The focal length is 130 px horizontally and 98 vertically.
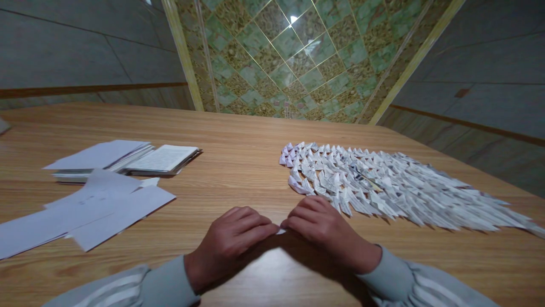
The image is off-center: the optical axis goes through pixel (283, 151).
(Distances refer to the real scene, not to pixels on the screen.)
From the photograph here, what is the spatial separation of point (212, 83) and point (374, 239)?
2534 millimetres

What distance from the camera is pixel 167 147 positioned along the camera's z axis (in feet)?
1.466

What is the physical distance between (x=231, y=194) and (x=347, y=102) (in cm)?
251.8

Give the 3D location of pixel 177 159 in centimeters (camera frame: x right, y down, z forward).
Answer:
(-30.7, 3.0, 39.0)

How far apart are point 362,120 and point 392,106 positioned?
47.9 centimetres

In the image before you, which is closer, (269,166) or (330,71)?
(269,166)

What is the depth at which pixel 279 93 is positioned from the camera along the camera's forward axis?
2.048m

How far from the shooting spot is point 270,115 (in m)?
2.346

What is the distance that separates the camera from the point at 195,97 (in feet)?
6.904

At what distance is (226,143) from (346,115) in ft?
7.753

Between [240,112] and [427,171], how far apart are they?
2.351 m

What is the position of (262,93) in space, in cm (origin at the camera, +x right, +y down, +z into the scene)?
(-31.4, -116.5, 201.7)

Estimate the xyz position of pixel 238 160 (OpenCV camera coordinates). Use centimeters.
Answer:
(-15.6, 4.0, 47.4)

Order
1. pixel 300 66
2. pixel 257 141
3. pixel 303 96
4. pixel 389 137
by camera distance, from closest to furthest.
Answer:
pixel 257 141 → pixel 389 137 → pixel 300 66 → pixel 303 96

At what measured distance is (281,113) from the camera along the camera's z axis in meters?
2.311

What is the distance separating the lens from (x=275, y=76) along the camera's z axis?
6.380 ft

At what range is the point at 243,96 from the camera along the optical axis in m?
2.116

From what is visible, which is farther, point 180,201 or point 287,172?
point 287,172

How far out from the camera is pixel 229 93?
82.09 inches

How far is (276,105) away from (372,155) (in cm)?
195.1

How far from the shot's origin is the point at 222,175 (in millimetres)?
396

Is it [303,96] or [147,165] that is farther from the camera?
[303,96]

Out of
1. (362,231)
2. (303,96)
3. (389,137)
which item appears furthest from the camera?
(303,96)
